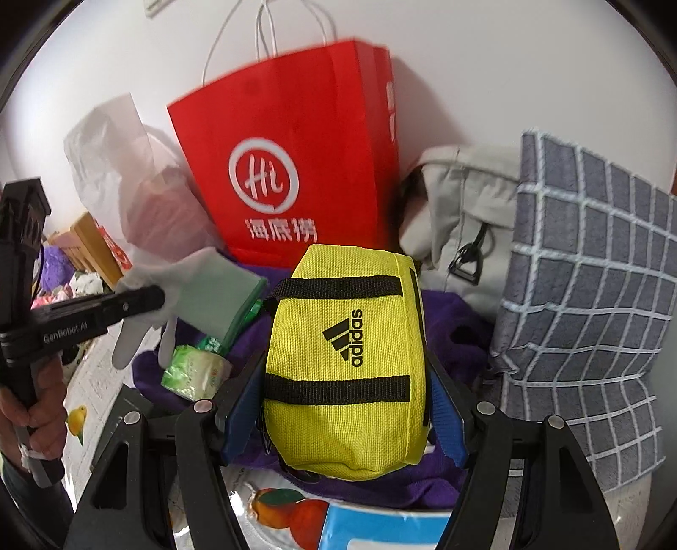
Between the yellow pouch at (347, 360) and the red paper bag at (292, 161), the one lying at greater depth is the red paper bag.
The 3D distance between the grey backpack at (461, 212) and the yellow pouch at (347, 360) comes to 0.184 m.
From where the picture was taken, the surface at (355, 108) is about 0.169 m away.
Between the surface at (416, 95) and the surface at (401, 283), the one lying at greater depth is the surface at (416, 95).
